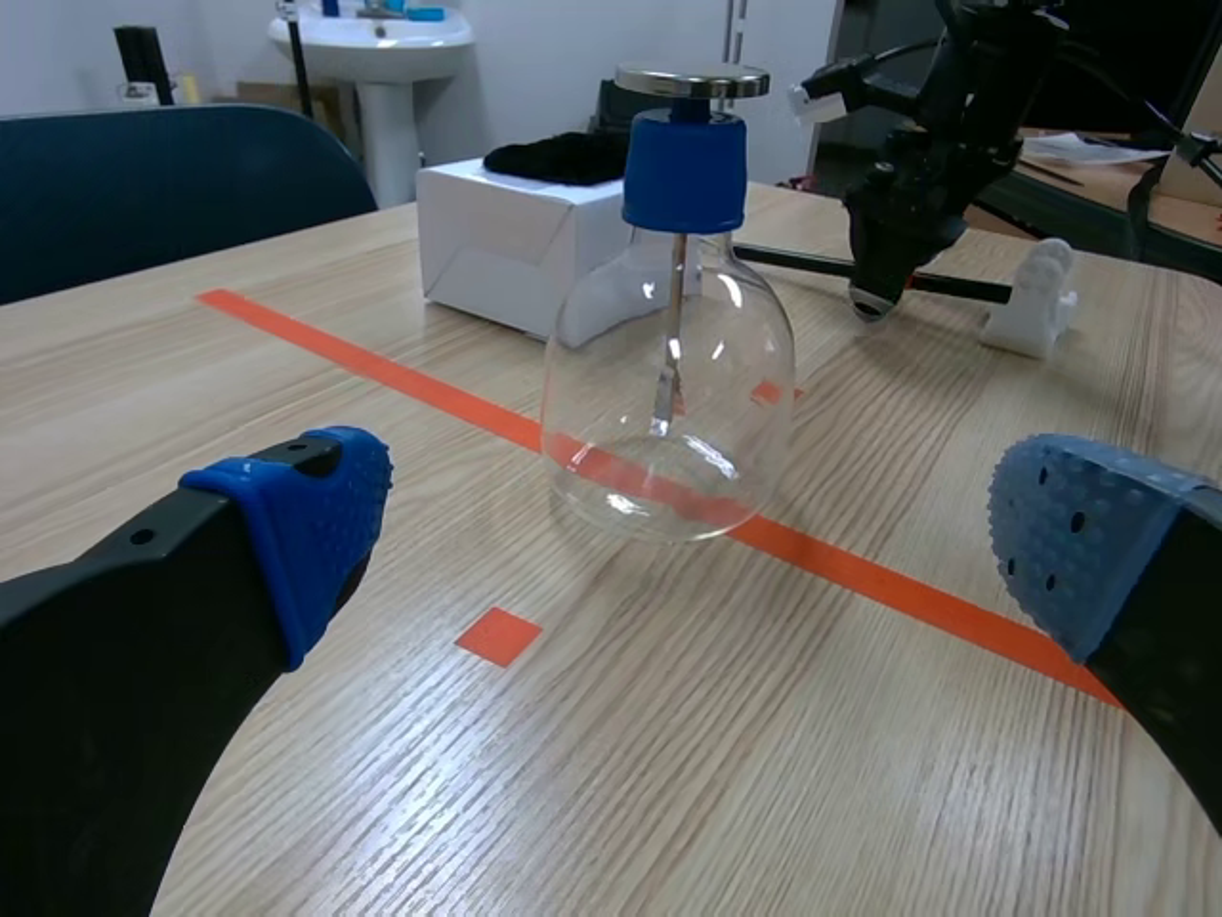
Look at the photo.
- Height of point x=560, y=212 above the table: 0.07 m
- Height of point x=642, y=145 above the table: 0.13 m
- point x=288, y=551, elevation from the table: 0.12 m
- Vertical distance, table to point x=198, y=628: 0.12 m
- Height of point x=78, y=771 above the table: 0.12 m
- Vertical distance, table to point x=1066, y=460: 0.13 m
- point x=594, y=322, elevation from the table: 0.08 m
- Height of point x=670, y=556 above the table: 0.00 m
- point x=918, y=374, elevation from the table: 0.00 m
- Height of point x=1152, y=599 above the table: 0.12 m
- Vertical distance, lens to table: 0.18 m
